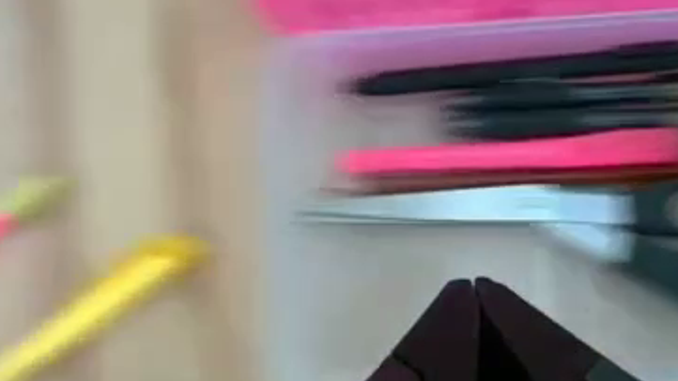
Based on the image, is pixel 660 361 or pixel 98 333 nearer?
pixel 660 361

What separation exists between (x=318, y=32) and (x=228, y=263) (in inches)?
3.97

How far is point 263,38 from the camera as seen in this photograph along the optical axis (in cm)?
25.8

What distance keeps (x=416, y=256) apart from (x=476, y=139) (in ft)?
0.165

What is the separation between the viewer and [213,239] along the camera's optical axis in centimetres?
24.3

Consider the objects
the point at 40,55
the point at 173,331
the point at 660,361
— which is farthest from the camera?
the point at 40,55

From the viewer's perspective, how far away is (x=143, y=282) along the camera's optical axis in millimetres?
234

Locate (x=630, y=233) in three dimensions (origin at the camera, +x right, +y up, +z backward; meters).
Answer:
(0.106, -0.016, -0.209)

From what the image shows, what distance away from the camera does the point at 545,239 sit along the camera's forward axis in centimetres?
22.5

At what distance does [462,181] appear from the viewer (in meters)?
0.225

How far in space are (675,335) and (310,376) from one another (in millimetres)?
136

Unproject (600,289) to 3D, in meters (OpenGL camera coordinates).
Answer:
(0.098, -0.037, -0.217)

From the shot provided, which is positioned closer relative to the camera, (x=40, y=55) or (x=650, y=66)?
(x=650, y=66)

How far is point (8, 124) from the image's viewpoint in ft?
0.860

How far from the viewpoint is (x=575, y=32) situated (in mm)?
235

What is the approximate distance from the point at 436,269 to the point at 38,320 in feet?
0.499

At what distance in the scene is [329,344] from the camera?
22.8cm

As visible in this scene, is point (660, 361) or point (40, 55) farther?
point (40, 55)

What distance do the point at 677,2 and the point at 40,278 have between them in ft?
0.911

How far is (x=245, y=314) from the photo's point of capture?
0.771 ft

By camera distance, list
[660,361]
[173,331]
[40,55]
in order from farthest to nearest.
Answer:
1. [40,55]
2. [173,331]
3. [660,361]

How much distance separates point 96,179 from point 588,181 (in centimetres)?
19.1

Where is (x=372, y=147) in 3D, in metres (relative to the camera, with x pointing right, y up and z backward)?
(0.014, 0.017, -0.242)
